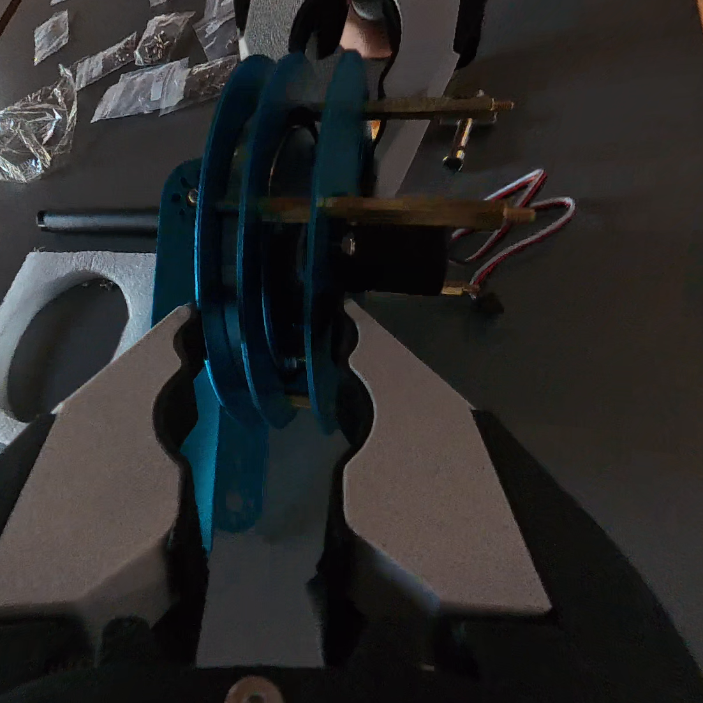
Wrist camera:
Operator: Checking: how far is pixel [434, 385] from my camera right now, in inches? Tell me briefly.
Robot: Relative to the camera, pixel [434, 385] sits at a depth of 4.1 inches.
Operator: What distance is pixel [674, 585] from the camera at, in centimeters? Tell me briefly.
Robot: In this image, the depth of pixel [674, 585] is roughly 16.8 centimeters.
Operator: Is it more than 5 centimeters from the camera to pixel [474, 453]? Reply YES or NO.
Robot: YES
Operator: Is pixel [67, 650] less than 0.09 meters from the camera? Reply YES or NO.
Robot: YES
